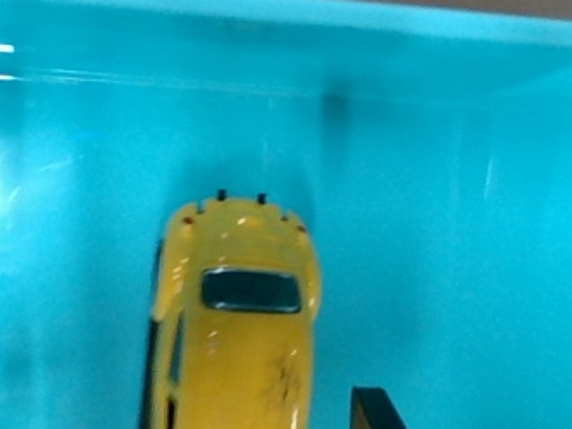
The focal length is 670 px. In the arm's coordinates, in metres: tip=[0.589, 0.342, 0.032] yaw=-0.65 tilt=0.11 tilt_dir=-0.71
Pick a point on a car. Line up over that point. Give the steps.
Car: at (226, 391)
Spot straight below the gripper: (154, 401)
Gap right in the image ≈ 0.017 m
Gap up in the image ≈ 0.006 m
Image right, in the arm's axes = (cos(yaw), sin(yaw)) = (cos(-0.65), sin(-0.65)) = (0.796, -0.605)
Image up, in the arm's axes = (-sin(yaw), cos(yaw)) = (0.605, 0.796)
Move = gap right · image right + gap up · image up = 0.017 · (0.796, -0.605) + 0.006 · (0.605, 0.796) = (0.017, -0.006) m
Goal = tip + move = (0.589, 0.342) + (0.017, -0.006) = (0.606, 0.336) m
Distance to move = √(0.017² + (-0.006)²) = 0.018 m
Lined up already (within 0.02 m)? 0.018 < 0.02, so yes
